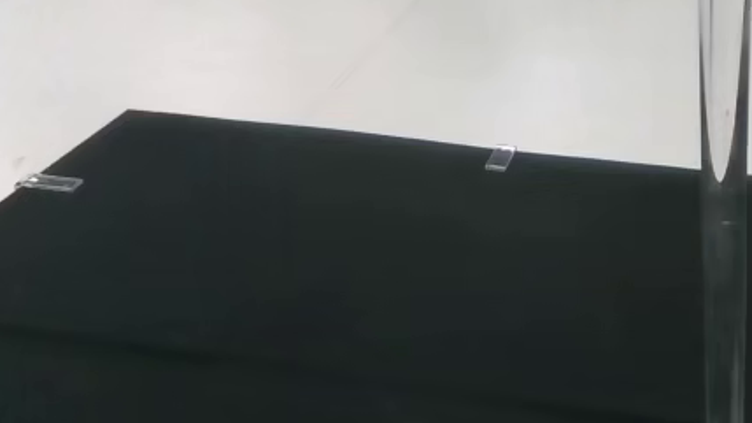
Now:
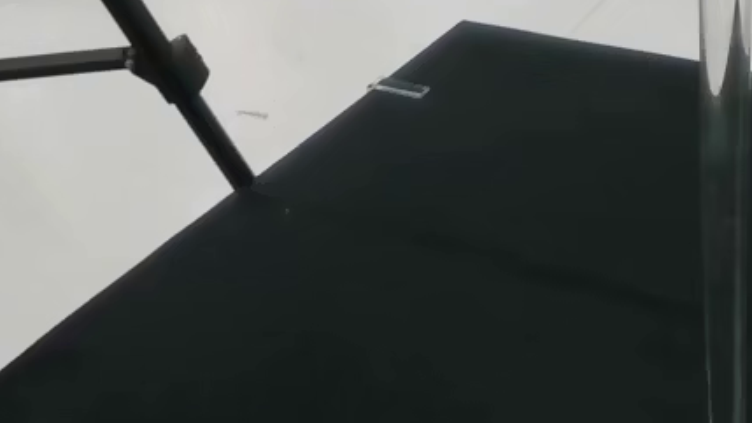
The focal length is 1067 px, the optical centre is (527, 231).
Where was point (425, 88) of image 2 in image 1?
[77, 181]
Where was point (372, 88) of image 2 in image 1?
[20, 186]
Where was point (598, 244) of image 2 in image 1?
[242, 319]
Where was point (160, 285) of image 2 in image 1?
out of view
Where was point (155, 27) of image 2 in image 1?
out of view
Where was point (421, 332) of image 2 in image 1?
out of view
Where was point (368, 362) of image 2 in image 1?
out of view
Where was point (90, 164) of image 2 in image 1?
out of view
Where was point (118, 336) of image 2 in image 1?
out of view
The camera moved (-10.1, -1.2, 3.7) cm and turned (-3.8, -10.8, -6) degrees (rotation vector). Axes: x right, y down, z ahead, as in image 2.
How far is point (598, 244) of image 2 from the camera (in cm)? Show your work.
Same point in image 1: (242, 319)
Lens distortion: small
Without the rotation = (242, 319) rotated by (3.8, 10.8, 6) degrees = (446, 227)
Parallax in x = 446 − 598 = -152 px
Pixels from centre = 446 − 527 = -81 px
Depth = (focal length × move right − pixels from centre × move ahead) / parallax = (1067 × (-10.1) − (-81) × 3.7) / (-152) = (-10776.7 − (-299.7)) / (-152) = -10477 / (-152) = 68.9 cm
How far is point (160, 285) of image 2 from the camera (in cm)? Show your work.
Same point in image 1: out of view, so can't triangulate
Depth by eye ≈ 64.7 cm
